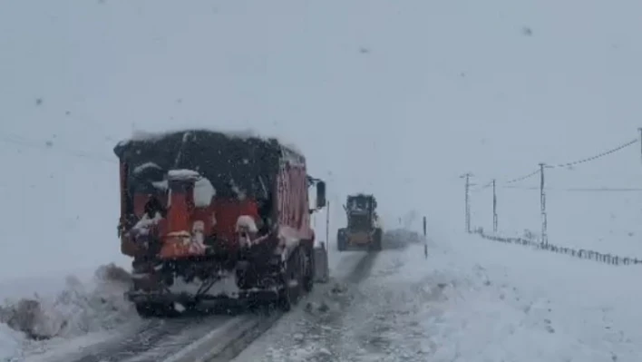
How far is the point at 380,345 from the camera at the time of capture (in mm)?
12719

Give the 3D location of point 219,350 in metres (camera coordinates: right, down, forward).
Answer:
(-1.39, 2.32, 12.26)

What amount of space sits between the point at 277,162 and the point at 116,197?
5922cm

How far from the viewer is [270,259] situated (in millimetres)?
15766

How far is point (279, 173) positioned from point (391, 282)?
28.4ft

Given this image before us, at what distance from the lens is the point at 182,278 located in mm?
15703

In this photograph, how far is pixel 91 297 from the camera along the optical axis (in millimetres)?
16844

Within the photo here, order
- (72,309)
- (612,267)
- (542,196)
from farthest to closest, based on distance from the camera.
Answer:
1. (542,196)
2. (612,267)
3. (72,309)

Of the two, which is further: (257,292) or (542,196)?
(542,196)

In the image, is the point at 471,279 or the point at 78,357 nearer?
the point at 78,357

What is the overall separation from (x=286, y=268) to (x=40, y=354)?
5.43 meters

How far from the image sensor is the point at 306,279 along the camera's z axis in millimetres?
20484

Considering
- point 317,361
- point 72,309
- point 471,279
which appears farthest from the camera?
point 471,279

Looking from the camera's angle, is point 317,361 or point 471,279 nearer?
point 317,361

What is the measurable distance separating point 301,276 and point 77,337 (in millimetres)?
6342

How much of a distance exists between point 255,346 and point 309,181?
9.91 metres

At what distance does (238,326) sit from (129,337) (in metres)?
2.09

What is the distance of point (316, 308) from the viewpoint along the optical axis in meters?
17.4

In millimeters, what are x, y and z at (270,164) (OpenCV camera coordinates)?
(-890, -289, 15828)

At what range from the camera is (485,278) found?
25328 millimetres

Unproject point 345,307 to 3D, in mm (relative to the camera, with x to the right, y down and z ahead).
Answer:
(499, 2522, 17906)

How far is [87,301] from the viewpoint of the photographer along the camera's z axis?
16375 mm

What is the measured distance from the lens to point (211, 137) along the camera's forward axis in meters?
16.0
